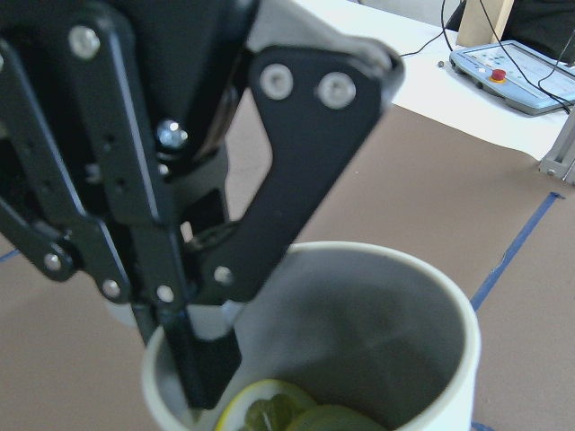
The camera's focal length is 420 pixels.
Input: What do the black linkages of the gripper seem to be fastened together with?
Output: Metal screws or bolts
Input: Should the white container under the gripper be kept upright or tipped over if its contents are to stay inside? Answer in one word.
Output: Upright
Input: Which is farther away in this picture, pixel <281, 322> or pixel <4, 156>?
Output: pixel <281, 322>
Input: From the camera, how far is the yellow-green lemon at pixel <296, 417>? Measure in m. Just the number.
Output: 0.153
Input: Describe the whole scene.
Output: A black robot gripper reaches down to the rim of a white, round, open container that has yellow and greenish round items inside. The work surface is covered in brown material with strips of blue tape. In the background, a light blue and grey control device with a red button rests on a white surface near some black cables.
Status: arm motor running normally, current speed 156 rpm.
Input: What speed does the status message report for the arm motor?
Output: The arm motor's reported speed is 156 rpm.
